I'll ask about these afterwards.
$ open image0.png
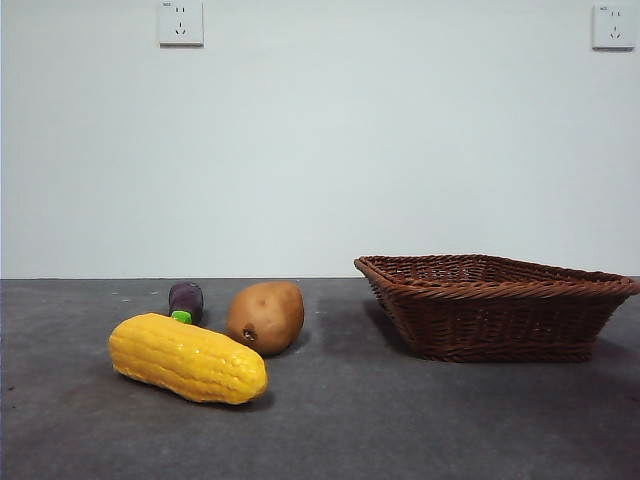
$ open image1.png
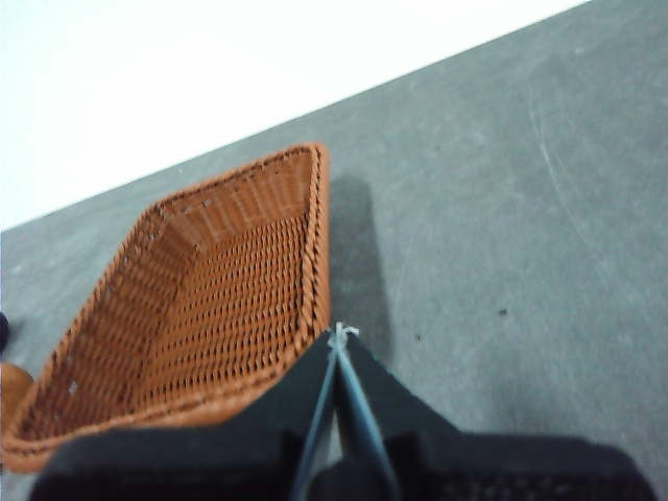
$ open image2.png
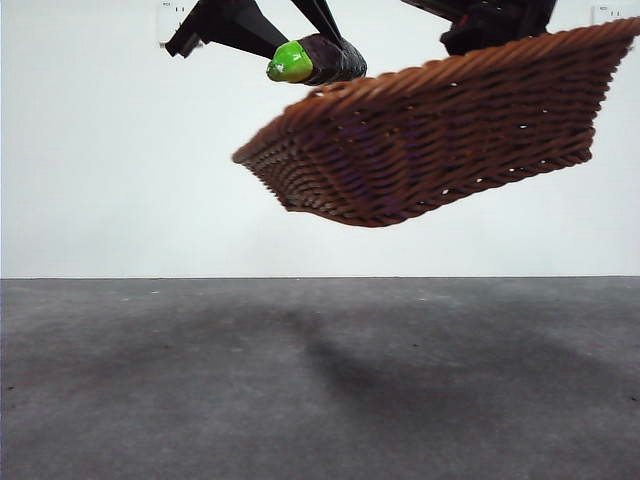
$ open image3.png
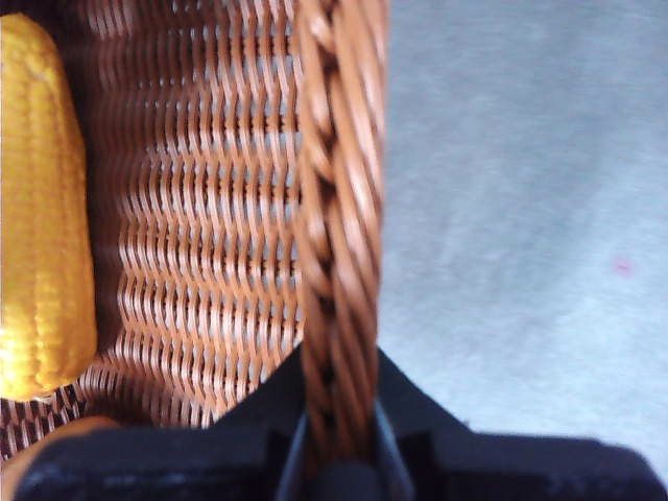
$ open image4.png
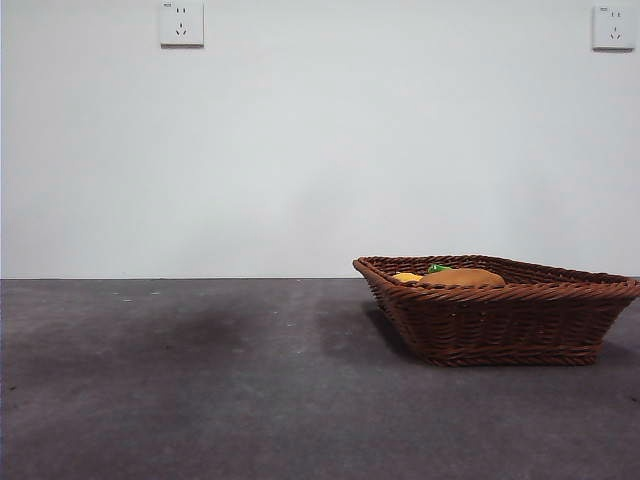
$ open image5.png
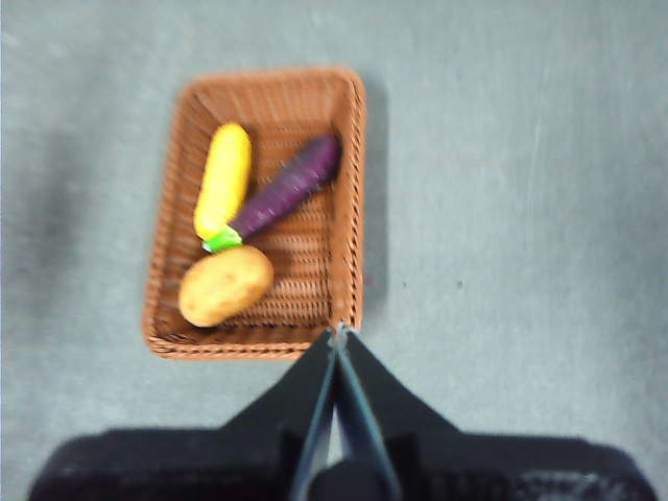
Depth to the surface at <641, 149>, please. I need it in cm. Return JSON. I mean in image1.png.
{"estimate_cm": 35.4}
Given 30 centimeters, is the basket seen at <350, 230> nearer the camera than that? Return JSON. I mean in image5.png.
{"estimate": false}
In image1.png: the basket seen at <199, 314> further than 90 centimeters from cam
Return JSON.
{"estimate": false}
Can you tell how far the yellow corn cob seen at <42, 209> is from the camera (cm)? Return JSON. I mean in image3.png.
{"estimate_cm": 19.1}
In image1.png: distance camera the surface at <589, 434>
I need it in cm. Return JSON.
{"estimate_cm": 20.8}
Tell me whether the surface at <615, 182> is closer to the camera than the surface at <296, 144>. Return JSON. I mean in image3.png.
{"estimate": false}
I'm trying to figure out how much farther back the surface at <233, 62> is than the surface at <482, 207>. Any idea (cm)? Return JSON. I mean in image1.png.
{"estimate_cm": 31.0}
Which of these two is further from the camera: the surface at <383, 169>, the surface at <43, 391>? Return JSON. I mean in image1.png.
{"estimate": "surface at <383, 169>"}
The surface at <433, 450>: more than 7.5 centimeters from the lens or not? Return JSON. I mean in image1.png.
{"estimate": false}
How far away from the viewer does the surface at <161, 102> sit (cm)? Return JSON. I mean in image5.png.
{"estimate_cm": 56.0}
